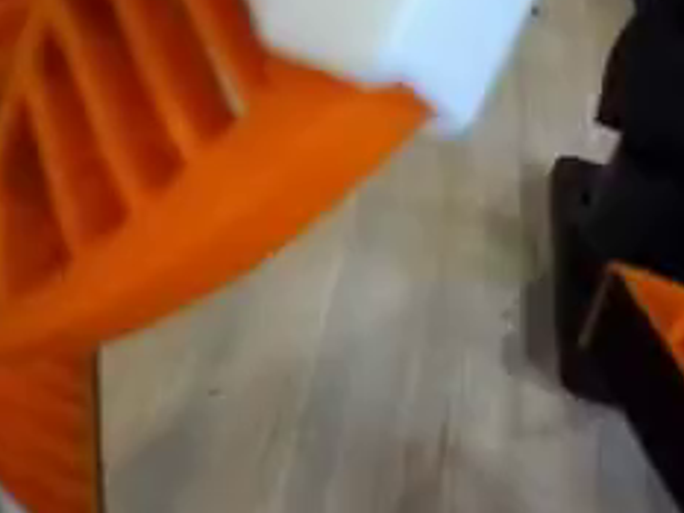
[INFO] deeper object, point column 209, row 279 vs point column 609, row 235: point column 609, row 235
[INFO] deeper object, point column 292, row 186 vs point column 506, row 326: point column 506, row 326
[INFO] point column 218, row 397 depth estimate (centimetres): 41
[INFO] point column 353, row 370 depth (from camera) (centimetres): 45
